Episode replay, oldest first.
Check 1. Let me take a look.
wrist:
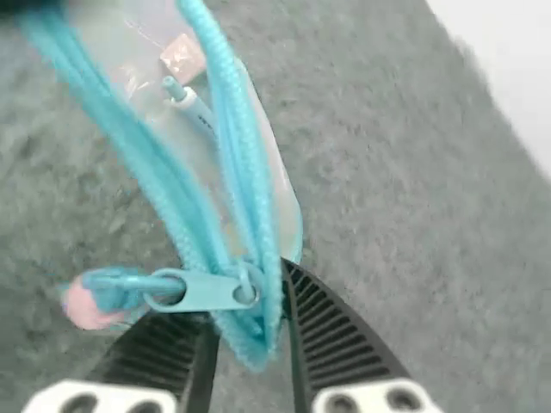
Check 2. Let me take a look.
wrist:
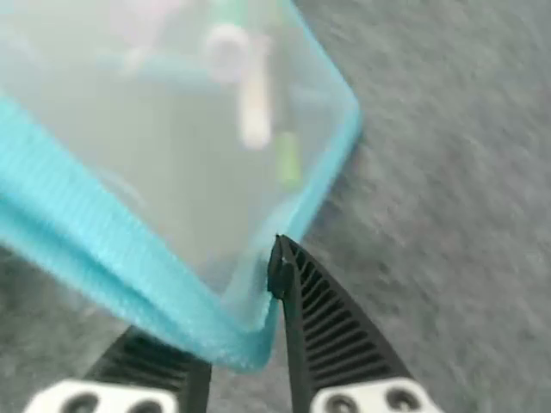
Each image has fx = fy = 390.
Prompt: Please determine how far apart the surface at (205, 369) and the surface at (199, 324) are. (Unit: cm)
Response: 1.2 centimetres

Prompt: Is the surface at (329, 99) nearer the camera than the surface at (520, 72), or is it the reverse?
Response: the surface at (329, 99)

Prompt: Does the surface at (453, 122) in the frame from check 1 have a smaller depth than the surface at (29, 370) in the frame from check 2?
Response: no

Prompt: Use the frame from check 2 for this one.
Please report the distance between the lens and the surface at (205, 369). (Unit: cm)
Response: 9.5 centimetres

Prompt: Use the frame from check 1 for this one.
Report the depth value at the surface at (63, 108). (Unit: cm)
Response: 25.5 centimetres

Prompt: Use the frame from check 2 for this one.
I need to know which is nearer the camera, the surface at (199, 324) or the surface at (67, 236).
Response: the surface at (67, 236)

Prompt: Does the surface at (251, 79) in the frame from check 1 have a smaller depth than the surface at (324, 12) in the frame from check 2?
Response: no

